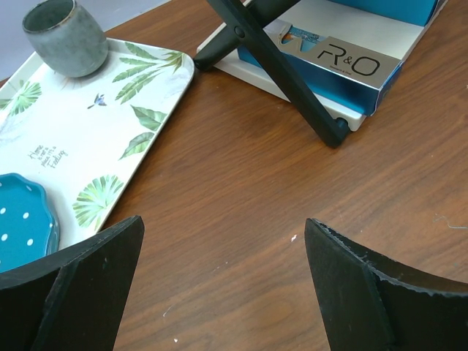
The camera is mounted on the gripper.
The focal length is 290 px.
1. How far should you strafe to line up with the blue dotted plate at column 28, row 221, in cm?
24.1 cm left.
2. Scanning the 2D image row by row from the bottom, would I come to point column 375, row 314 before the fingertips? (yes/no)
Yes.
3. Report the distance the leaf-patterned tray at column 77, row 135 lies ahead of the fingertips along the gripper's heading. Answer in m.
Estimated 0.229 m.
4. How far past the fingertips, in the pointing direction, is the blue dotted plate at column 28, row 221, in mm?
Estimated 105 mm.
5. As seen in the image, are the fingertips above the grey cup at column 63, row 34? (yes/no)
No.
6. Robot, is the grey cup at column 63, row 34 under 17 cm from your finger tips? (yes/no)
no
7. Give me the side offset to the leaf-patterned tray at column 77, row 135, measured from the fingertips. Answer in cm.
For the leaf-patterned tray at column 77, row 135: 21.7 cm left.
